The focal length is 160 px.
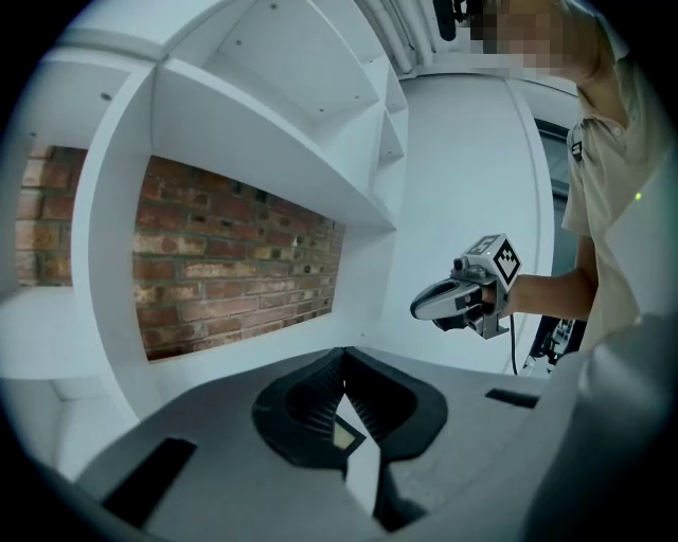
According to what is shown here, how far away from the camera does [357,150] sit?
0.371m

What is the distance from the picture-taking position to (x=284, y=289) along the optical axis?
0.619 metres

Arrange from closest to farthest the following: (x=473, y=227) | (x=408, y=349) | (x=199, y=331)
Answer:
(x=199, y=331) → (x=473, y=227) → (x=408, y=349)

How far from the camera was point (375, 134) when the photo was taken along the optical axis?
0.350 metres

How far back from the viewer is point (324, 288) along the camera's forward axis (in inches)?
33.84

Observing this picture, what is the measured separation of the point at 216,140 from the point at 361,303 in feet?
2.309

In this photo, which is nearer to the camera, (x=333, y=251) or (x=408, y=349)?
(x=408, y=349)

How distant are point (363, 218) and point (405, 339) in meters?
0.508

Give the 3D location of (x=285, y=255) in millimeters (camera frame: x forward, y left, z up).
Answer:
(593, 216, 53)

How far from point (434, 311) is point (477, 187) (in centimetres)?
64.2

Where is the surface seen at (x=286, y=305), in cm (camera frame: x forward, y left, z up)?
(64.5, 23.3, -15.2)

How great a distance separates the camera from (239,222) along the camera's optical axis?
0.417 meters

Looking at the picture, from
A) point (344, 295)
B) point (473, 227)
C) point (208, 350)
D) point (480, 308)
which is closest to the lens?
point (480, 308)

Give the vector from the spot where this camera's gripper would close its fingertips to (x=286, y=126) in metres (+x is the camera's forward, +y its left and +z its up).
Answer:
(0.040, 0.075, 0.227)

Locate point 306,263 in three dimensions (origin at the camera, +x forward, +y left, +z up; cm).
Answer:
(70.2, 15.7, 2.8)

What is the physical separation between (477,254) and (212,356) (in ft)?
2.054

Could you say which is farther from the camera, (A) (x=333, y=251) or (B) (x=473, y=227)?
(A) (x=333, y=251)

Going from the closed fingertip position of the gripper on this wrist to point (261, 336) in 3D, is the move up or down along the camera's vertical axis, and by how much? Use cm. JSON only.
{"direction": "down", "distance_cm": 16.0}

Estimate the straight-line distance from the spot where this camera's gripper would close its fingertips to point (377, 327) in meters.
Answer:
0.610

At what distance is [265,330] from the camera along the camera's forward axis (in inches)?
22.27

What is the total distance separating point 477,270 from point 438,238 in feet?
1.323

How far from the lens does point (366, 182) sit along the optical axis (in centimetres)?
35.9

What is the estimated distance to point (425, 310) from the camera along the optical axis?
0.721 feet

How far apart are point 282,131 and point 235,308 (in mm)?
496

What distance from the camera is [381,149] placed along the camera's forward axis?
1.877 ft

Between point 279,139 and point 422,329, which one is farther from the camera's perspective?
point 422,329

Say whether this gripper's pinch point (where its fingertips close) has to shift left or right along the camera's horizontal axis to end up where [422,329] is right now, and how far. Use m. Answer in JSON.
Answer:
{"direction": "right", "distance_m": 0.311}
